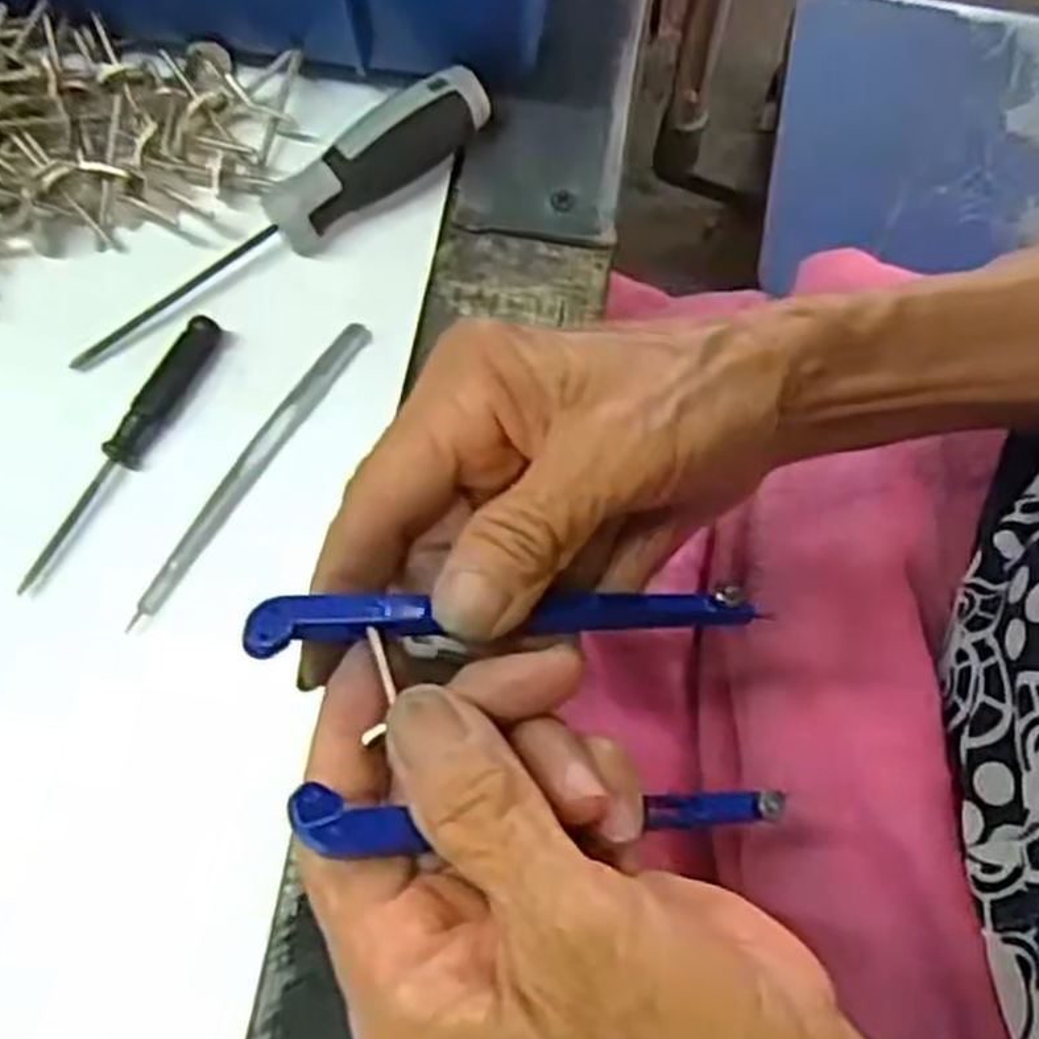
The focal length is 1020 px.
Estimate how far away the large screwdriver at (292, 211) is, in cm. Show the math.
Edges: (78, 368), (482, 82)
True size parallel to the image plane ~ 15.0 cm
Apparent size = sqrt((482 - 78)**2 + (368 - 82)**2) = 495 px
Distance from the camera = focal length * true size / apparent size = 1020 * 15.0 / 495 = 30.9 cm
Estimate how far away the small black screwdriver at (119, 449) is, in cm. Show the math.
Edges: (213, 320), (23, 594)
True size parallel to the image plane ~ 9.5 cm
Apparent size = sqrt((213 - 23)**2 + (594 - 320)**2) = 333 px
Distance from the camera = focal length * true size / apparent size = 1020 * 9.5 / 333 = 29.1 cm
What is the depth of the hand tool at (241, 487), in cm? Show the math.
Edges: (361, 324), (130, 622)
True size parallel to the image plane ~ 10.8 cm
Apparent size = sqrt((361 - 130)**2 + (622 - 324)**2) = 377 px
Distance from the camera = focal length * true size / apparent size = 1020 * 10.8 / 377 = 29.2 cm
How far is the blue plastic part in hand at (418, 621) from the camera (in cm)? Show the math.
Edges: (244, 628), (740, 596)
True size parallel to the image plane ~ 11.0 cm
Apparent size = sqrt((740 - 244)**2 + (628 - 596)**2) = 497 px
Distance from the camera = focal length * true size / apparent size = 1020 * 11.0 / 497 = 22.6 cm
